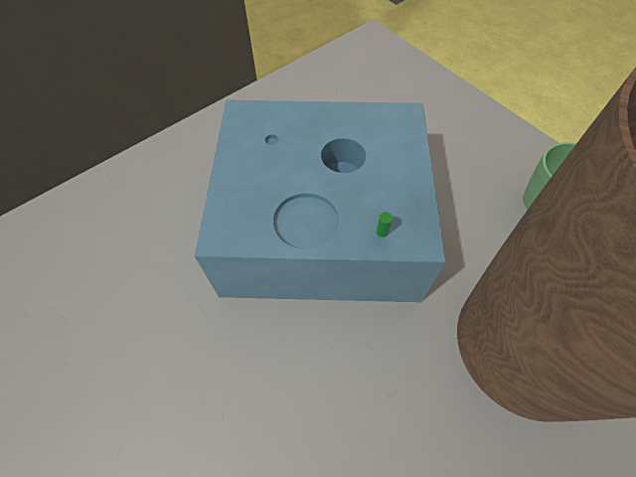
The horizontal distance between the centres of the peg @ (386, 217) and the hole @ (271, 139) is 4.3in.
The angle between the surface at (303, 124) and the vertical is 90°.
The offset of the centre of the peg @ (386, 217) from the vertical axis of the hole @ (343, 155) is 2.7in.
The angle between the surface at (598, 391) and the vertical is 2°.
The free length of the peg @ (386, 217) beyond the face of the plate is 0.7in.
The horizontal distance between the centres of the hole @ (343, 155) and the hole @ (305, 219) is 2.4in.
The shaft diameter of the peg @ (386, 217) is 0.3in.
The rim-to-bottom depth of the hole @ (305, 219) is 0.2in.
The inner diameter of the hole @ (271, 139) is 0.4in.
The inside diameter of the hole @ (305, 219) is 1.7in.
